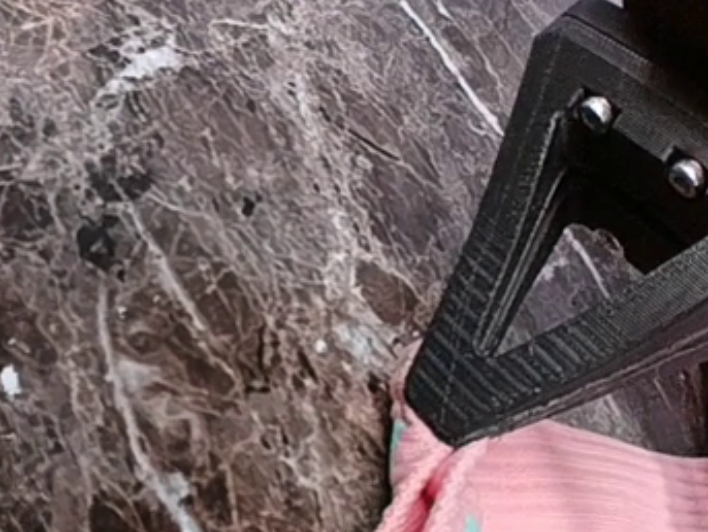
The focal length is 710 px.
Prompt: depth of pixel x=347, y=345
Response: 14.9 centimeters.

